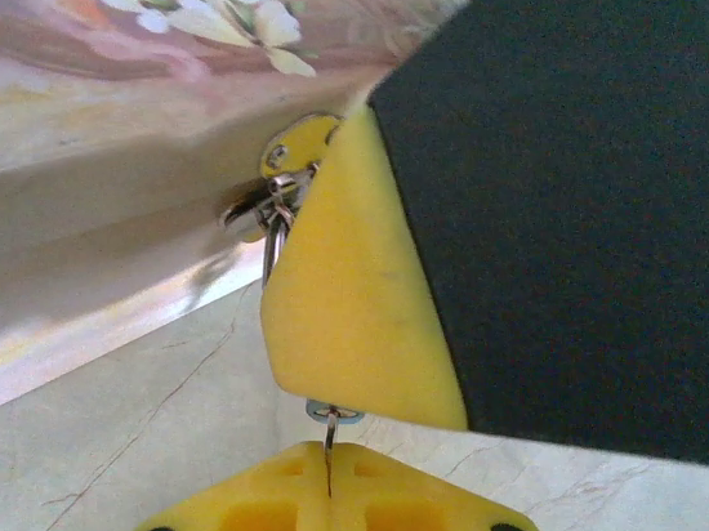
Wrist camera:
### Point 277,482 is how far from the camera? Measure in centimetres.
about 7.4 centimetres

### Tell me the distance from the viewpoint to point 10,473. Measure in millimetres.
about 107 millimetres

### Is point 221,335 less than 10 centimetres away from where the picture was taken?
no

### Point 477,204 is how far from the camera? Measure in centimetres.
about 4.5 centimetres

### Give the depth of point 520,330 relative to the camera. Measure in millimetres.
about 43 millimetres

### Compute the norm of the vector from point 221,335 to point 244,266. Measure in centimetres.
about 2.2 centimetres

